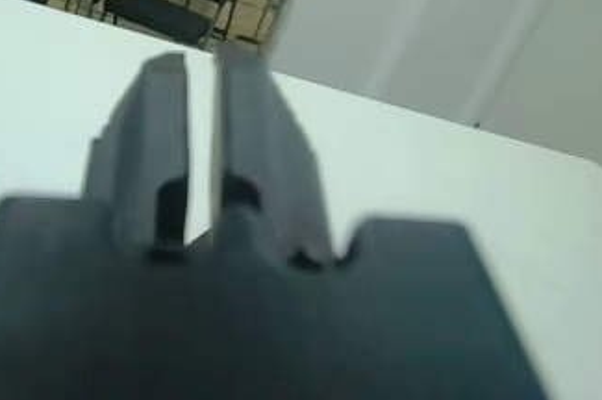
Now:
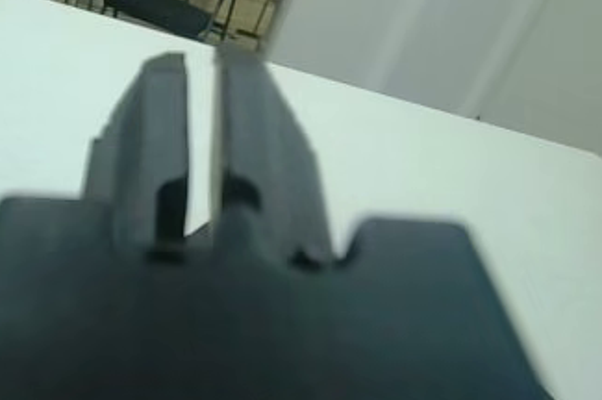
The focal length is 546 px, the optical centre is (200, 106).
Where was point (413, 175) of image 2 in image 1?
[410, 181]
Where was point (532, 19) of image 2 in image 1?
[531, 26]
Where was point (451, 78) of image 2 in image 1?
[450, 85]
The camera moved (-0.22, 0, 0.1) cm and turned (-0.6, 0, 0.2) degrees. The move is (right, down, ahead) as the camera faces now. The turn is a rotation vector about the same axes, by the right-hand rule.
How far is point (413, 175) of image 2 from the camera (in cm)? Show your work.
Match in image 1: (410, 181)
Lens distortion: small
Corrected for the turn = (410, 181) rotated by (0.6, 0, -0.2) degrees = (410, 174)
Shift in x = 410 - 413 = -3 px, too small to triangulate
Depth by eye: about 53.5 cm
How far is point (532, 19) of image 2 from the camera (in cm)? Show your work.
Match in image 1: (531, 26)
Lens distortion: small
Corrected for the turn = (531, 26) rotated by (0.6, 0, -0.2) degrees = (531, 19)
Shift in x = 531 - 532 = -1 px, too small to triangulate
Depth by eye: about 323.1 cm
